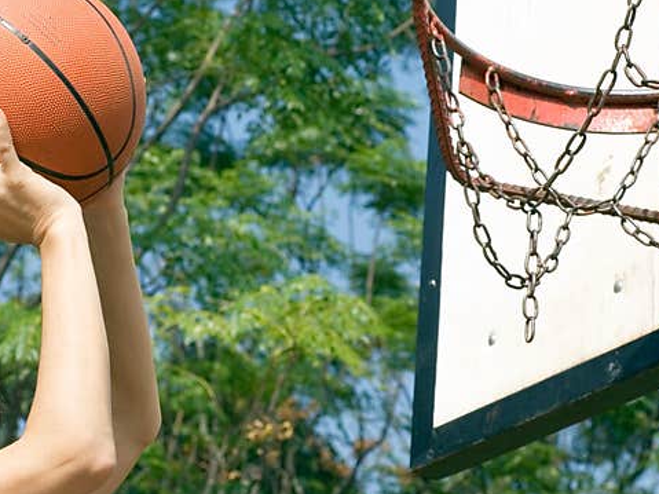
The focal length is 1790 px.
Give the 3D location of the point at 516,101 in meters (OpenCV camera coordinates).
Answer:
(0.45, -0.35, 4.30)

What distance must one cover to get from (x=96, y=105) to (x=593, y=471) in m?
12.7

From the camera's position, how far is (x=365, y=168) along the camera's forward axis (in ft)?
43.7

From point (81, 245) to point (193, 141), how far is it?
9.29 meters

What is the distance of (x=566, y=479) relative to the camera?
14441 mm

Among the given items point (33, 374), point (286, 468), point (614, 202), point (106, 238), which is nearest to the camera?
point (106, 238)

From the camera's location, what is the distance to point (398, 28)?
12.0m

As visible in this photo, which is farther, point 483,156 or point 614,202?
point 483,156

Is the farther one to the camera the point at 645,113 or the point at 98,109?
the point at 645,113

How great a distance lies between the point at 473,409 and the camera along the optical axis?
14.9 ft

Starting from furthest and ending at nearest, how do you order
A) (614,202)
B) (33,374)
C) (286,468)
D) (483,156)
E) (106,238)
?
(286,468)
(33,374)
(483,156)
(614,202)
(106,238)

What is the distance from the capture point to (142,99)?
2.84 m

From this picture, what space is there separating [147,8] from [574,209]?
8.60 m

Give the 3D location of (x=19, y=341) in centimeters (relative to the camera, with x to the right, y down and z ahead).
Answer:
(-170, 52, 977)

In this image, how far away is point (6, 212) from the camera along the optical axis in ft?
7.37

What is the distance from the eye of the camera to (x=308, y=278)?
11.0 meters

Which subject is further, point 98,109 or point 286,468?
point 286,468

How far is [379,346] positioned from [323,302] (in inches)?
98.9

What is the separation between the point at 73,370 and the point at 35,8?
870mm

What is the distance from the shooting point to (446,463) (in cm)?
463

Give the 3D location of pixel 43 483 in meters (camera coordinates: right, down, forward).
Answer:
(-0.32, 0.27, 2.01)

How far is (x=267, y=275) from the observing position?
12.1 metres

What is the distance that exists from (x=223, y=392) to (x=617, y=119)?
8.55 meters
